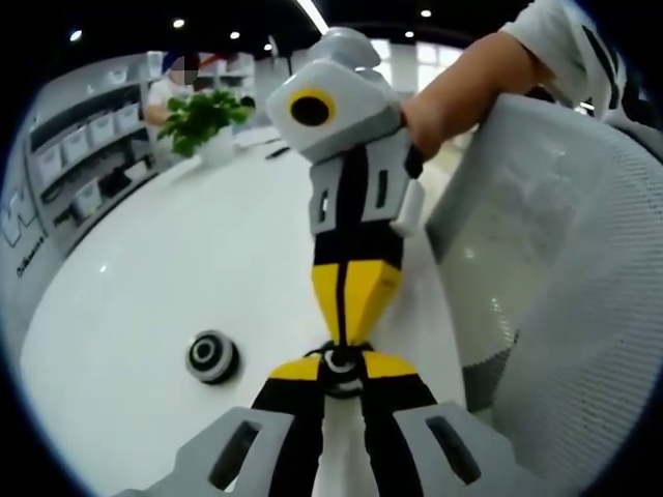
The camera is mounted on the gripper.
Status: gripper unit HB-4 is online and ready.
Operator: Find the real distance, not the image one, between the surface at x=499, y=125 and the surface at x=306, y=89. Measure in centimetres.
Robot: 18.7 cm
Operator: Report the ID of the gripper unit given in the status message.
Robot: The gripper unit's ID is HB-4.
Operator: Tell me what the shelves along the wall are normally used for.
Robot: Storing items
Operator: What is the true 3D distance from the surface at x=194, y=236 to the metal wheel at x=339, y=358? Measure in centimetres.
Robot: That's roughly 28.9 cm.
Operator: Report the depth value at the metal wheel at x=339, y=358. Measure in centimetres.
Robot: Depth: 12.4 cm.
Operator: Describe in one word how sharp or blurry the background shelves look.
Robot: Blurry
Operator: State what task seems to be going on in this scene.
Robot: Two grippers are handling a small round part together over a white table.
Operator: From where the camera stands, is the surface at x=252, y=285 or the surface at x=194, y=236 closer?
Robot: Closer: the surface at x=252, y=285
